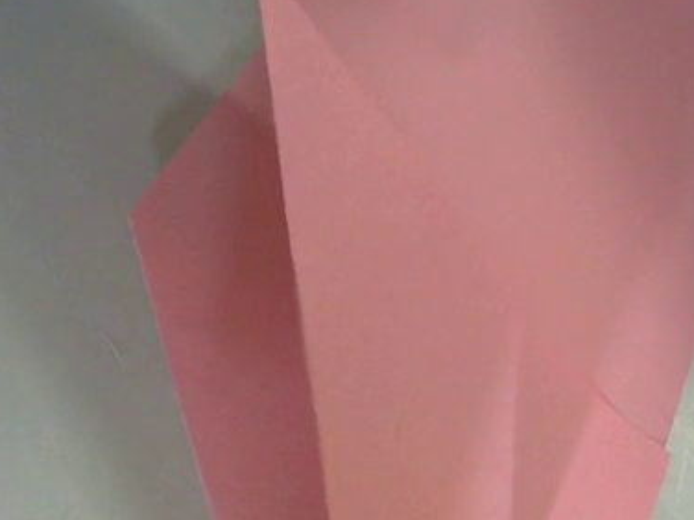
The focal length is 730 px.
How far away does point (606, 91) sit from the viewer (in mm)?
143

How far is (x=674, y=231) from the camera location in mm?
130

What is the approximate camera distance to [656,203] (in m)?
0.132

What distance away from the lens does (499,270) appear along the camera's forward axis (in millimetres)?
124

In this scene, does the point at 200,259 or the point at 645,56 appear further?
the point at 645,56

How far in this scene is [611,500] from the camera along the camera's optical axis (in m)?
0.109

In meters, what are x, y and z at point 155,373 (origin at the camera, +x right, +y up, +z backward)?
(-0.030, -0.018, -0.120)

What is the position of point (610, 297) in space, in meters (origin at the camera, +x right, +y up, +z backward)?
(0.046, -0.007, -0.123)

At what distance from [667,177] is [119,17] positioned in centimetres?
11.2

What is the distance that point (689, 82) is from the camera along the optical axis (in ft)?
0.479

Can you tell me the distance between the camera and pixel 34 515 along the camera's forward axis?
0.361 ft

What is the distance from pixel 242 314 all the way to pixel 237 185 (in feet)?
0.084

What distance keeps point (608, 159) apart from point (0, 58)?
11.7cm

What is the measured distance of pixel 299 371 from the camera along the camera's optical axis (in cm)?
11.8

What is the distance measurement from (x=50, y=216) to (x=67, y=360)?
0.027 meters

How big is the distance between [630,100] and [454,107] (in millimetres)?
37

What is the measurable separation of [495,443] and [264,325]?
4.2 centimetres

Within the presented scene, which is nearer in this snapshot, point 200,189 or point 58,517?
point 58,517

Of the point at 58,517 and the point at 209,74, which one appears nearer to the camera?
the point at 58,517

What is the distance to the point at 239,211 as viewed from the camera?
0.432 feet

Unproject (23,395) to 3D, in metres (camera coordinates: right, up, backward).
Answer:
(-0.050, -0.021, -0.118)
